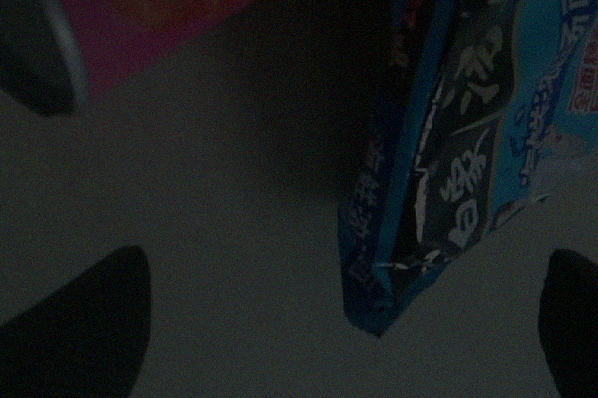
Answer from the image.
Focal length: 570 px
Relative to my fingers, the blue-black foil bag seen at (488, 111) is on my right.
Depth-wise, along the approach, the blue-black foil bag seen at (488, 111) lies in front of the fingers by 5.8 cm.
